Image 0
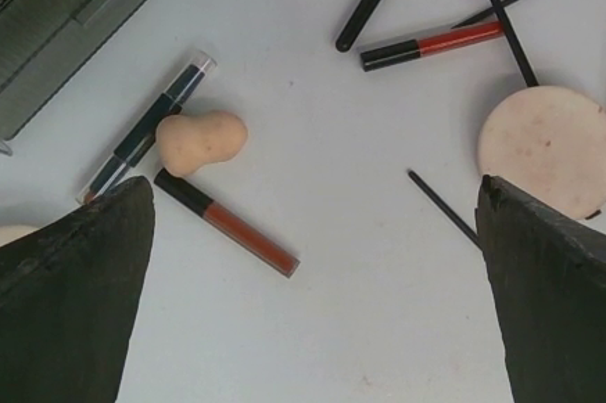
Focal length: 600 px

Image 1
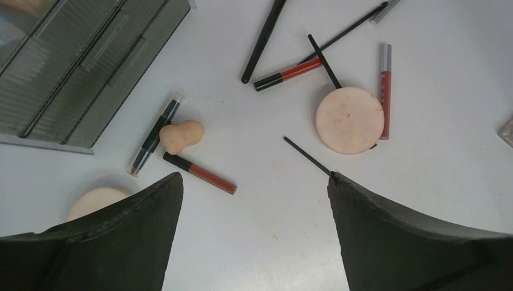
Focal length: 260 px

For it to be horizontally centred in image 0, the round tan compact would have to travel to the left.
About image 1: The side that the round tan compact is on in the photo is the right.
